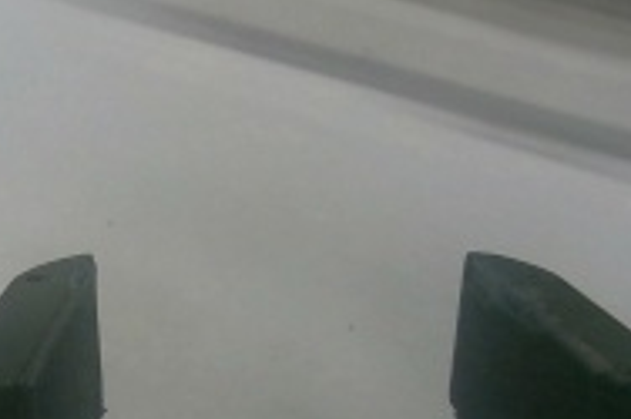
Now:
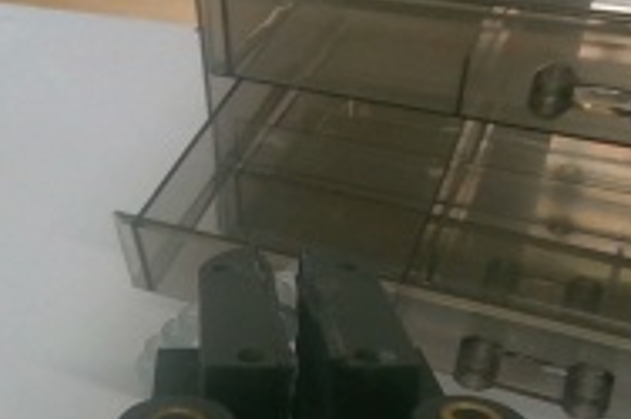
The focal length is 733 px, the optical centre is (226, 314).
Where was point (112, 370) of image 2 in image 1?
out of view
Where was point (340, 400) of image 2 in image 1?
on the gripper
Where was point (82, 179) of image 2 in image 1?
out of view
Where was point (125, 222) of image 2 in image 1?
out of view
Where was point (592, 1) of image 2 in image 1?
out of view
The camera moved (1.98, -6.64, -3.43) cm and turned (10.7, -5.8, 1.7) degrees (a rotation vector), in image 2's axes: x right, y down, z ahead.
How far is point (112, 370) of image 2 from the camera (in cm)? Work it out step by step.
Match in image 1: out of view, so can't triangulate
Estimated depth ~ 24.6 cm
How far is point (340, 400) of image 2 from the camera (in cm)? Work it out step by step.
Match in image 1: it moves with the camera, so can't triangulate
Estimated depth ~ 8.0 cm
